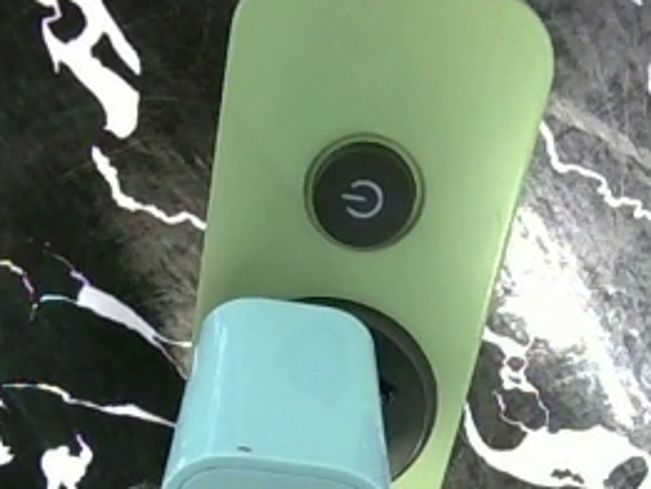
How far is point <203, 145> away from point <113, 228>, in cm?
about 2.3 centimetres
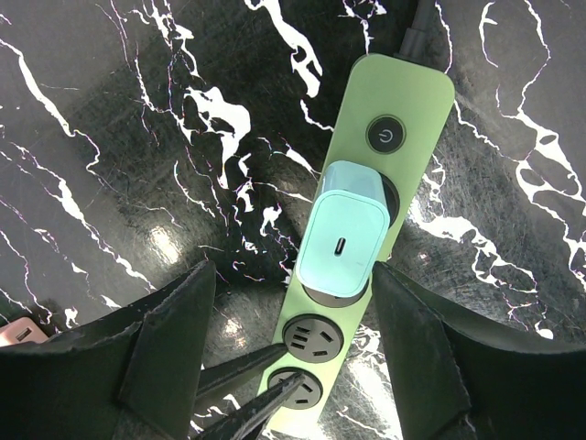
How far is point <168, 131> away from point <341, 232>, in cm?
about 13.0 centimetres
